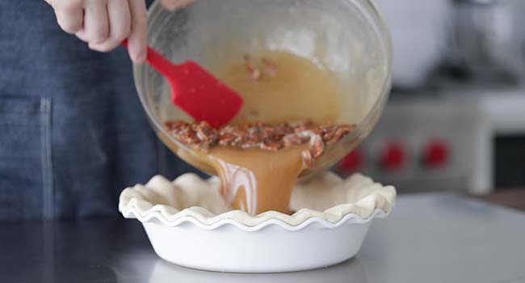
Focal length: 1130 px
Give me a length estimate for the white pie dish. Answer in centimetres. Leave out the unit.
23.8
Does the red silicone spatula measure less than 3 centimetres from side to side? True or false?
false
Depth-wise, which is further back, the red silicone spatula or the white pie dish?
red silicone spatula
